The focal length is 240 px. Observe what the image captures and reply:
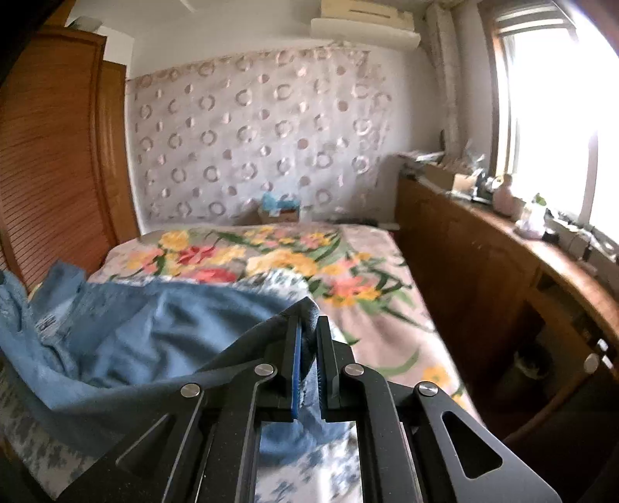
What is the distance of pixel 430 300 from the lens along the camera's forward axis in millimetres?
1469

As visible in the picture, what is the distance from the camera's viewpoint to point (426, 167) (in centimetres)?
148.9

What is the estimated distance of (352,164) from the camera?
5.948 ft

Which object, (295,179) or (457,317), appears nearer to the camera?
(457,317)

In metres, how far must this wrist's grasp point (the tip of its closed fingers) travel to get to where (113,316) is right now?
0.295

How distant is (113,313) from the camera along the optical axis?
10.29 inches

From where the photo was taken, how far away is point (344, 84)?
151.2cm

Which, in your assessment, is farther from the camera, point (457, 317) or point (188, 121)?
point (188, 121)

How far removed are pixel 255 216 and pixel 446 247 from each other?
1.491 metres

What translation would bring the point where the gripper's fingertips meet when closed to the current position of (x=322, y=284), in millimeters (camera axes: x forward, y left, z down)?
(742, -52, 23)

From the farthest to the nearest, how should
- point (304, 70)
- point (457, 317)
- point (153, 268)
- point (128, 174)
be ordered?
point (128, 174) → point (304, 70) → point (457, 317) → point (153, 268)

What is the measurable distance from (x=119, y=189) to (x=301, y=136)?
5.440 feet

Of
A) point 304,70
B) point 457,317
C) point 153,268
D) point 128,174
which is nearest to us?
point 153,268

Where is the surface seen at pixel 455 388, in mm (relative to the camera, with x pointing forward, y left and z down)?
(460, -354, 288)

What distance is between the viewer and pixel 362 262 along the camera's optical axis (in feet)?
3.344

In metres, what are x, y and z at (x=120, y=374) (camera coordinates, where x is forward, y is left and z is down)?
(0.173, 0.182, 0.104)

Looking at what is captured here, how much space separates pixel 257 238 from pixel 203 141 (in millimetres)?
1159

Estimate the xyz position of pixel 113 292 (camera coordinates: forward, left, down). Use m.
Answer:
(0.306, 0.309, 0.039)

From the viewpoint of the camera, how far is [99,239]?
0.997 m

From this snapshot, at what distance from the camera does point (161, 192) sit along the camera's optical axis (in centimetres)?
188.7

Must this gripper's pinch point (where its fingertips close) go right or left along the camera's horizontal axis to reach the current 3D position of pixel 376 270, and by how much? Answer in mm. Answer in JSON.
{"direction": "right", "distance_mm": 275}

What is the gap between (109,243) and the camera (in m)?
1.087

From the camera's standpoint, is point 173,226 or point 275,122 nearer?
point 275,122

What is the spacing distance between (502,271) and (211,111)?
2197 mm

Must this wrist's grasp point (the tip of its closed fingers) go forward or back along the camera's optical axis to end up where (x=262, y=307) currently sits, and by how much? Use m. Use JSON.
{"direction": "forward", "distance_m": 0.146}

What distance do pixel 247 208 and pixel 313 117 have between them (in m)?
0.929

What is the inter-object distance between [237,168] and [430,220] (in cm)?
150.2
